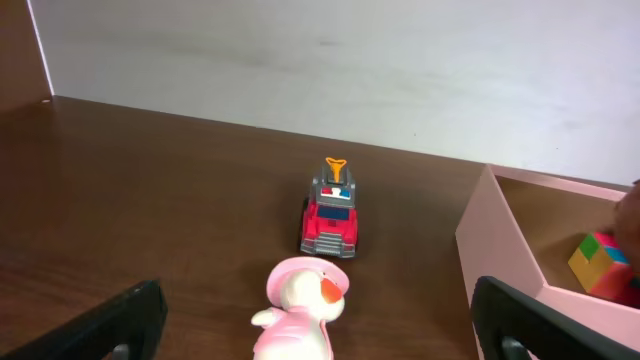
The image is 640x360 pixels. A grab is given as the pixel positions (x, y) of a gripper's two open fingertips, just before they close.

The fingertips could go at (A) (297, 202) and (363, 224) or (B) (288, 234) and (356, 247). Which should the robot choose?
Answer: A

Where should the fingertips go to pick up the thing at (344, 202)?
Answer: [[298, 199], [360, 206]]

